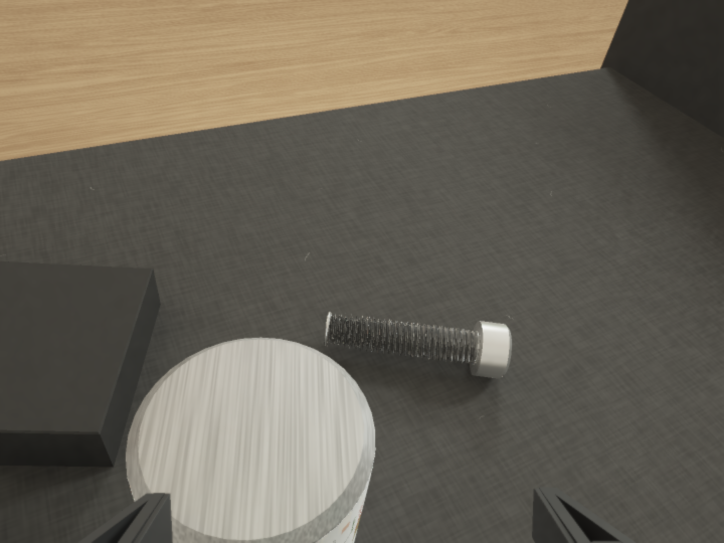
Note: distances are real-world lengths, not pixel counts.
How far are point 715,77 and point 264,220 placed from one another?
1.546 feet

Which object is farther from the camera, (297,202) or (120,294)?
(297,202)

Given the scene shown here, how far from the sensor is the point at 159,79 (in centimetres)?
234.2

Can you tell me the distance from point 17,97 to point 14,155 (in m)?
0.397

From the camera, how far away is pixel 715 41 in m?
0.554

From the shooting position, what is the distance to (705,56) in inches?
22.30

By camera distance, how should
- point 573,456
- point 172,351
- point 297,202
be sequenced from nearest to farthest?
1. point 573,456
2. point 172,351
3. point 297,202

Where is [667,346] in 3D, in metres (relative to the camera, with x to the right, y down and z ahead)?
(0.193, 0.047, 0.362)

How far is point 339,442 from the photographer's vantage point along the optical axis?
17.0 cm

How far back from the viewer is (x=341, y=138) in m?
0.496

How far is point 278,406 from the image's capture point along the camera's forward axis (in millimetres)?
177

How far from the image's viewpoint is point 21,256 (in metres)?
0.359

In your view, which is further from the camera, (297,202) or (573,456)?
(297,202)

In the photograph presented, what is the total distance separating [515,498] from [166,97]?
2.290m

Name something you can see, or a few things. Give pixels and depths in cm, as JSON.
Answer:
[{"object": "can", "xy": [255, 445], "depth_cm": 16.7}, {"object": "bolt", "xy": [429, 342], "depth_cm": 31.6}]

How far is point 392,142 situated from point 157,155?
19.6cm

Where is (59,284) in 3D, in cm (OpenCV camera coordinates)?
(-16.1, 0.7, 30.5)

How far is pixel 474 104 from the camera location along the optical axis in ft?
1.860
